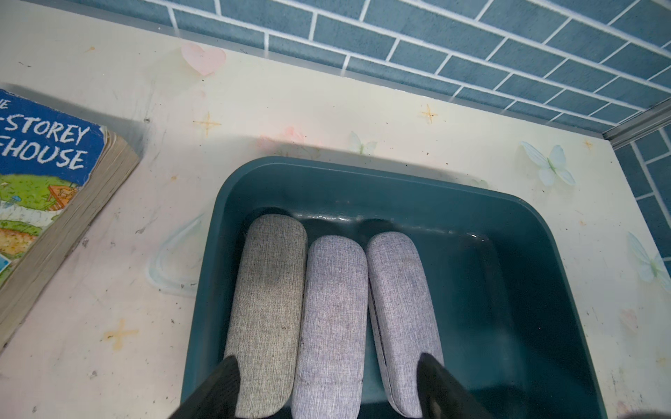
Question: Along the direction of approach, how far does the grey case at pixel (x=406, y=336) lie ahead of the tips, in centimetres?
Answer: 8.3

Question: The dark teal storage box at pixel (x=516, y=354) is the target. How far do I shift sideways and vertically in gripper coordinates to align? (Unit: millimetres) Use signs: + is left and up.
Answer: [-215, -159]

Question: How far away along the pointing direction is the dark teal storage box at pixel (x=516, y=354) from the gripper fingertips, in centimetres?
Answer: 11.4

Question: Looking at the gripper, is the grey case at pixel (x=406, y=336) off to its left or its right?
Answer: right

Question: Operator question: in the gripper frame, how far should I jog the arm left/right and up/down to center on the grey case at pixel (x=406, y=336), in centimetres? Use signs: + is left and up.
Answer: [-7.0, -9.4]

